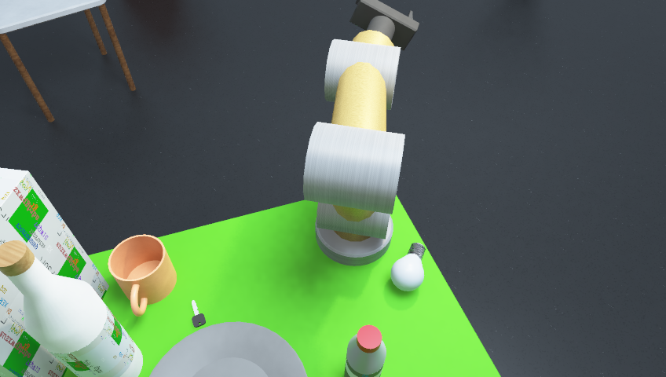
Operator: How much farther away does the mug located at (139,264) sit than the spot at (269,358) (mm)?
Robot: 102
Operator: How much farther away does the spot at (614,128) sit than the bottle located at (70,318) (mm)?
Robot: 1610
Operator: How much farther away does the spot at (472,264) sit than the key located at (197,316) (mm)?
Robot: 902
